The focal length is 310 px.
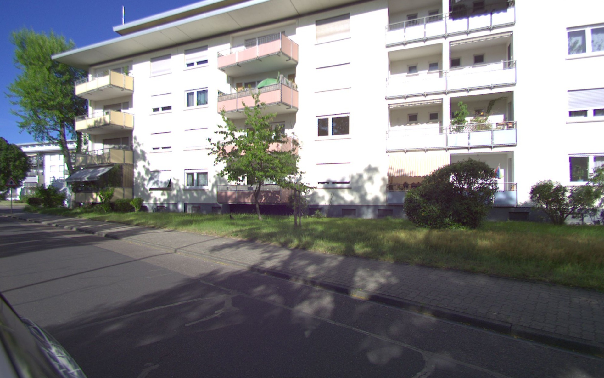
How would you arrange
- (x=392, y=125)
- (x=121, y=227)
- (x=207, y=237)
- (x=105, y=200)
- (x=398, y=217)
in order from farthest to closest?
1. (x=105, y=200)
2. (x=392, y=125)
3. (x=398, y=217)
4. (x=121, y=227)
5. (x=207, y=237)

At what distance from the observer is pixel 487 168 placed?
35.0 ft

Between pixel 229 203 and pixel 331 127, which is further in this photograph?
pixel 331 127

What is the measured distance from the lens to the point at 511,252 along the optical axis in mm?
6077

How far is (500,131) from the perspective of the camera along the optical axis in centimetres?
1463

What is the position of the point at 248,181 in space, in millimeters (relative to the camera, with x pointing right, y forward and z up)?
(-2433, 15629, 314)

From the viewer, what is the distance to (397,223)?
44.6 ft

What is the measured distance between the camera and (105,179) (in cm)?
2585

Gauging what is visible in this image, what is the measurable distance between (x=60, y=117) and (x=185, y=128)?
11.7m

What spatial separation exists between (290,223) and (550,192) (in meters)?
9.84

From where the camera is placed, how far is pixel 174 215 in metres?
18.2

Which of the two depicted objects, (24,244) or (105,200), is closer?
(24,244)

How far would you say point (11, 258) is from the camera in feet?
24.3

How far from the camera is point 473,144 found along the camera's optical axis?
15.1 meters

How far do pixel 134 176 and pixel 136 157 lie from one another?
1.41 metres

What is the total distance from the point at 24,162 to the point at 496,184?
244 feet

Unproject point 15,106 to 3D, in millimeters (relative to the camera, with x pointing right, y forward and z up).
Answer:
(-23342, 25963, 6501)

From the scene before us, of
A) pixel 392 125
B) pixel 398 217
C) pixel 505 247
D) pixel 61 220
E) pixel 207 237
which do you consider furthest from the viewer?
pixel 61 220

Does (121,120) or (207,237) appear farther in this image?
(121,120)

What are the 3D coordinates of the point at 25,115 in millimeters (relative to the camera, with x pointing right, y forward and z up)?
(-21234, 24465, 5482)

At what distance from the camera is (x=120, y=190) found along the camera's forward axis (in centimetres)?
2320

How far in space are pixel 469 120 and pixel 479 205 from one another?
7.64m

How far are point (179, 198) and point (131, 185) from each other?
15.3 feet
